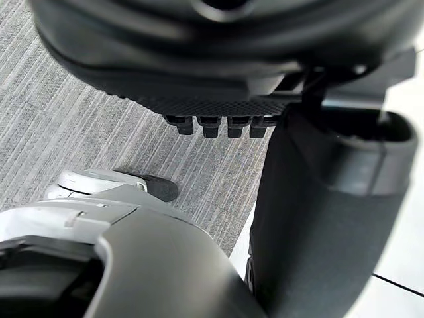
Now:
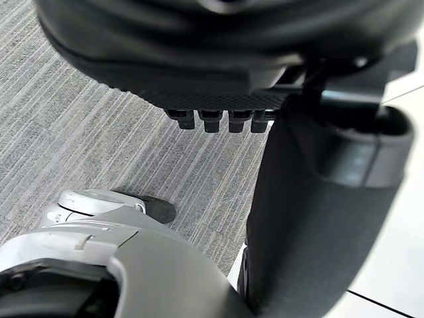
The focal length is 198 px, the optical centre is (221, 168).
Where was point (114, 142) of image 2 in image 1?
[110, 120]
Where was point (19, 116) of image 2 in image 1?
[13, 98]
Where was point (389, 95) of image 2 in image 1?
hidden
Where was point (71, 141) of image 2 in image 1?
[67, 122]
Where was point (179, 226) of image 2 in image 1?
[182, 204]
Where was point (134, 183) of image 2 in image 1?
[135, 163]
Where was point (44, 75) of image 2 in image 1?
[33, 53]
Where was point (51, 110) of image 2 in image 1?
[44, 91]
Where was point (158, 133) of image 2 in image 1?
hidden
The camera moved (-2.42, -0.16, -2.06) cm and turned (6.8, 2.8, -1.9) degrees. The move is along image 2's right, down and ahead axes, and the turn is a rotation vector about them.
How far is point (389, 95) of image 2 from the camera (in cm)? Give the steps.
Same point in image 1: hidden, so can't triangulate
Estimated depth ~ 43.6 cm
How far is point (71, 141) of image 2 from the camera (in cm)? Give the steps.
Same point in image 1: (67, 122)
Lens distortion: small
Without the rotation = (67, 122) rotated by (-6.8, -2.8, 1.9) degrees = (56, 140)
Shift in x = 56 - 71 = -15 px
Pixels from centre = 56 - 221 = -165 px
Depth = (focal length * move right - pixels from centre * move ahead) / shift = (198 * (-2.42) - (-165) * (-2.06)) / (-15) = (-479.16 - 339.9) / (-15) = -819.06 / (-15) = 54.6 cm
